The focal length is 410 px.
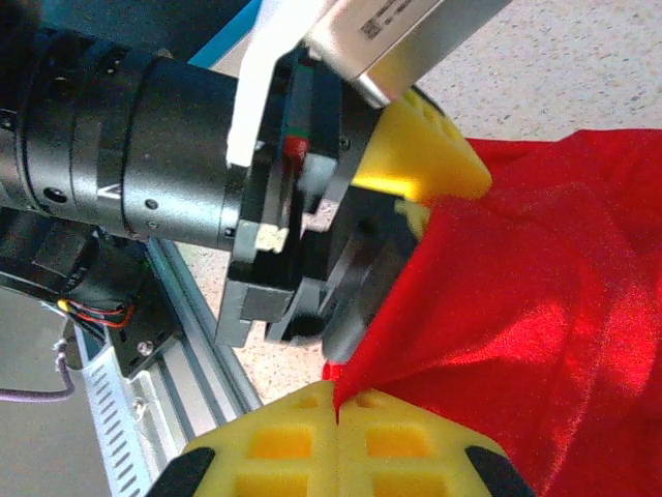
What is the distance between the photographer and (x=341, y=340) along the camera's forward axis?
125 mm

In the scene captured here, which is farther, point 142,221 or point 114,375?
point 114,375

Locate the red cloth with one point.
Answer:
(538, 300)

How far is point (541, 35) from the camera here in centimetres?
34.6

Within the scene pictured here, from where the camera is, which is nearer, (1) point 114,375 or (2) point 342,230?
(2) point 342,230

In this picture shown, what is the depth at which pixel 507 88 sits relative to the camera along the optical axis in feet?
1.109

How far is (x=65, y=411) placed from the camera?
1.286 ft

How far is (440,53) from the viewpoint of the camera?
8.9 cm

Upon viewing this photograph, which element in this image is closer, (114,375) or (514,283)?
(514,283)

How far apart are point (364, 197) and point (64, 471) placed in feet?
1.346

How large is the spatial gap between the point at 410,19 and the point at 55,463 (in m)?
0.463

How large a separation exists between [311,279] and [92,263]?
304 mm

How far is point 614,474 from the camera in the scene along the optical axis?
0.185m

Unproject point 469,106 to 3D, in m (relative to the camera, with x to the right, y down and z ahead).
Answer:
(0.117, -0.126, 0.347)

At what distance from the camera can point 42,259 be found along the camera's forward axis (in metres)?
0.302

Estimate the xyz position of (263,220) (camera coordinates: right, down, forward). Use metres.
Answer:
(-0.016, -0.008, 0.096)

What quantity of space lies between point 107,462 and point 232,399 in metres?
0.133

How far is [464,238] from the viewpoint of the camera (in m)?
0.123
